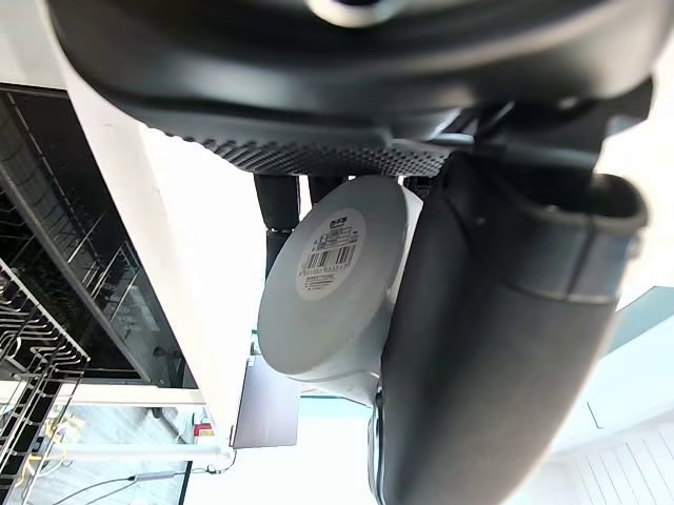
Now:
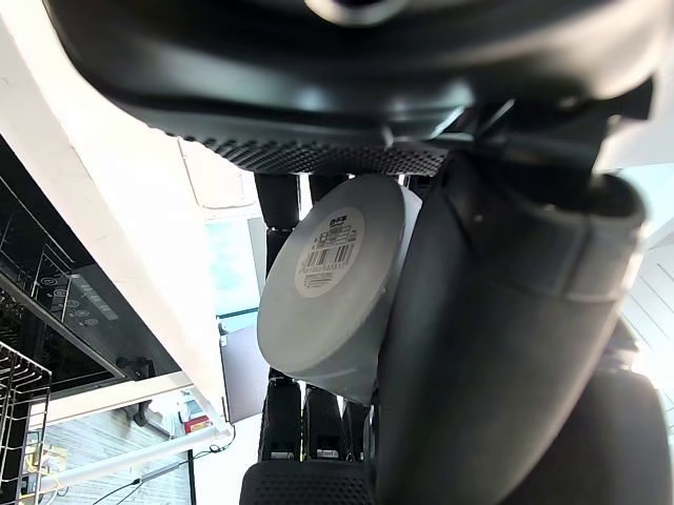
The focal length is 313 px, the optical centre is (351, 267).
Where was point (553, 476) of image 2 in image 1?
out of view
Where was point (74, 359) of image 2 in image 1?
[111, 354]
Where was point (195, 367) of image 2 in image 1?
[213, 392]
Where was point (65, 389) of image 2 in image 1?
[96, 378]
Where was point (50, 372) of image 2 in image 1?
[88, 359]
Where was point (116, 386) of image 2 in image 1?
[140, 387]
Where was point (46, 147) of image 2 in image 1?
[135, 185]
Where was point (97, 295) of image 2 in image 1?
[147, 307]
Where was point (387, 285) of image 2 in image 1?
moved
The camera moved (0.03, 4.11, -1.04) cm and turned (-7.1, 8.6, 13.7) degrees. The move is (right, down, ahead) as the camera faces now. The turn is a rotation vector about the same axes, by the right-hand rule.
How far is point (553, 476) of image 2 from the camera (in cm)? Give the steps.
Same point in image 1: out of view, so can't triangulate
Depth by eye ≈ 5.0 cm
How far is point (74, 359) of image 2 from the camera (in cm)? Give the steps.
Same point in image 1: (111, 354)
Lens distortion: small
Without the rotation = (111, 354) rotated by (7.1, -8.6, -13.7) degrees = (66, 387)
Shift in y = 387 - 359 = 28 px
Pixels from centre = 387 - 267 = 120 px
Depth = (focal length × move down - pixels from centre × move ahead) / shift = (313 × 4.11 - 120 × (-1.04)) / 28 = (1286.43 - (-124.8)) / 28 = 1411.23 / 28 = 50.4 cm
